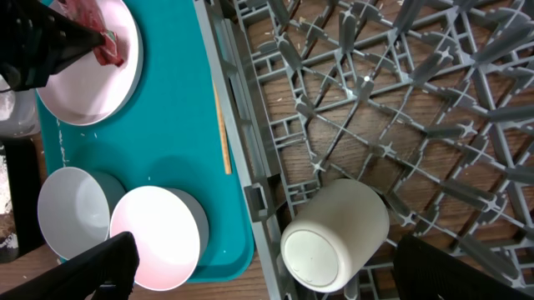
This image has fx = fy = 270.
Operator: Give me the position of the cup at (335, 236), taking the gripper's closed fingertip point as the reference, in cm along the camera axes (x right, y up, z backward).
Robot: (4.8, -2.4, -8.7)
